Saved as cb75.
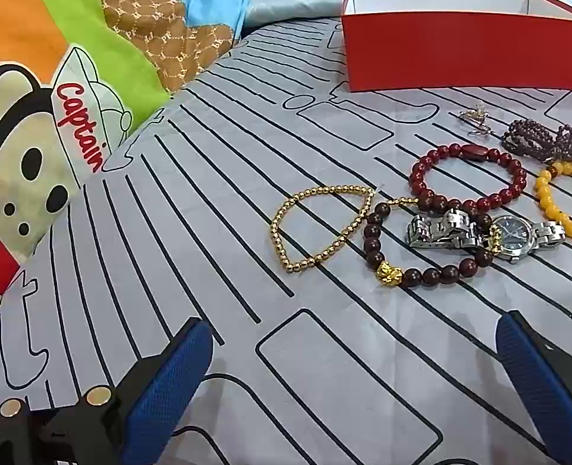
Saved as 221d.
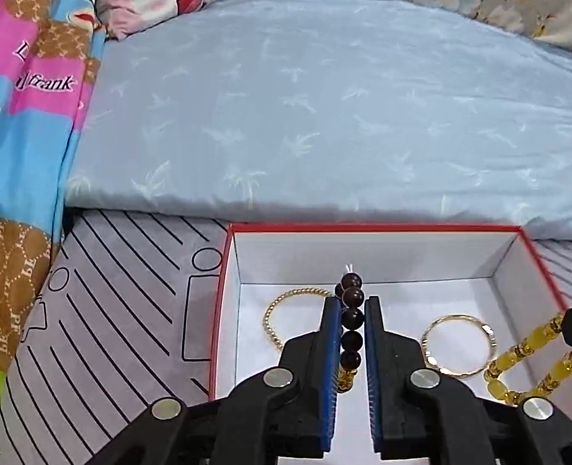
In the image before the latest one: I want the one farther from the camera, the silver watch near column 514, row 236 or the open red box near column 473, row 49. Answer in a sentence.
The open red box, it's more distant.

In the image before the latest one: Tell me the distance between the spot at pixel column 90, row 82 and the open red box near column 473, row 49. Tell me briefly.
Somewhere around 32.4 centimetres.

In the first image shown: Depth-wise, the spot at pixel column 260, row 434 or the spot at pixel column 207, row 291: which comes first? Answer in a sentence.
That would be the spot at pixel column 260, row 434.

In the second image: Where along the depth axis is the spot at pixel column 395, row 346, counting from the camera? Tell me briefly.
Looks like 8.9 centimetres.

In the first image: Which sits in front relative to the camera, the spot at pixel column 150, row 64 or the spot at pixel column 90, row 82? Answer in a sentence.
That's the spot at pixel column 90, row 82.

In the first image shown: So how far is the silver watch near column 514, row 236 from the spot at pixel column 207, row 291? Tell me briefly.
About 14.6 centimetres.

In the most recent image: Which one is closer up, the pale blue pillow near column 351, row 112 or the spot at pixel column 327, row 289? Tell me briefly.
The spot at pixel column 327, row 289, it seems.

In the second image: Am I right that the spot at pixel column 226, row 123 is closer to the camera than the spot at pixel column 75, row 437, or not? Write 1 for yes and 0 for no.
0

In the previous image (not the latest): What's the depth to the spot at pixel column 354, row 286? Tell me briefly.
Maybe 15.4 centimetres.

